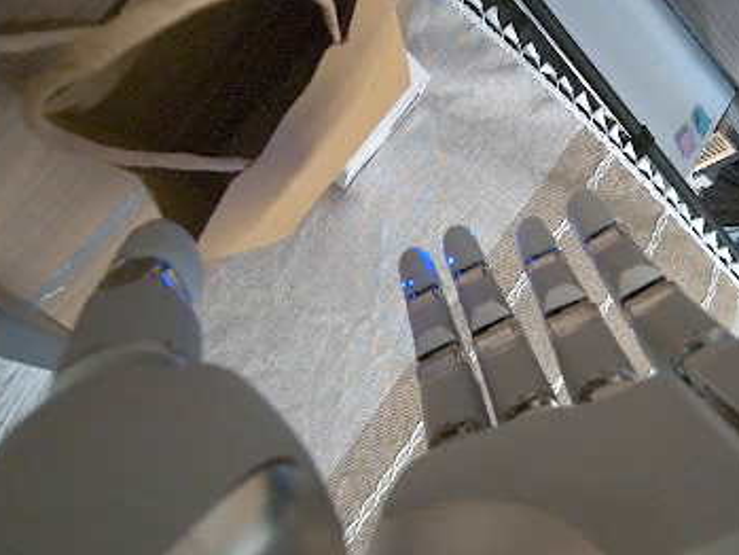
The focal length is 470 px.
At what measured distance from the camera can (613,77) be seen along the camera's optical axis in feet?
4.277

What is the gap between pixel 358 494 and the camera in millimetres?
520

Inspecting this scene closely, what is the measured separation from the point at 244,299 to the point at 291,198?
0.314m

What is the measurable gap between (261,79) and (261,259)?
269 mm

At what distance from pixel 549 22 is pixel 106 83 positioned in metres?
0.529

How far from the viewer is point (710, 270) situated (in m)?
0.565

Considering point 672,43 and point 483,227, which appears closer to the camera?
point 483,227

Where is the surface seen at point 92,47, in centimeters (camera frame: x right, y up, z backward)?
(-4.8, 3.8, -9.9)

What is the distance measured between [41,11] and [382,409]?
0.438 m

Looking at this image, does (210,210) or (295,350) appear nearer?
(210,210)

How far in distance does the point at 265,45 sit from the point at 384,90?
6.2 cm

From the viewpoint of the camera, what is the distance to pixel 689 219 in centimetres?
56.5

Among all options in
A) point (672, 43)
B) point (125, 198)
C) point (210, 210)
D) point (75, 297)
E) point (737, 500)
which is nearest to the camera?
point (737, 500)

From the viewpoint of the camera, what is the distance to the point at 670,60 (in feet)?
4.334

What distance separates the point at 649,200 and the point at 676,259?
0.273ft

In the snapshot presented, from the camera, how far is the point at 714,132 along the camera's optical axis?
4.392 feet

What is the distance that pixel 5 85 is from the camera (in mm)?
158

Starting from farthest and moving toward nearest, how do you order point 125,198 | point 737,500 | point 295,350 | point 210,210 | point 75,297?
point 295,350
point 75,297
point 125,198
point 210,210
point 737,500

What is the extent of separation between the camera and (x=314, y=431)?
1.710ft

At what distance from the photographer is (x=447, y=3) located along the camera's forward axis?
0.544m

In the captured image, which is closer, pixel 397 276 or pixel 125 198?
pixel 125 198

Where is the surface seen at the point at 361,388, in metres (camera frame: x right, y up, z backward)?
(-0.005, -0.112, -0.525)

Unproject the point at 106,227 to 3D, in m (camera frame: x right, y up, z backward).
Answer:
(-0.126, 0.022, -0.270)
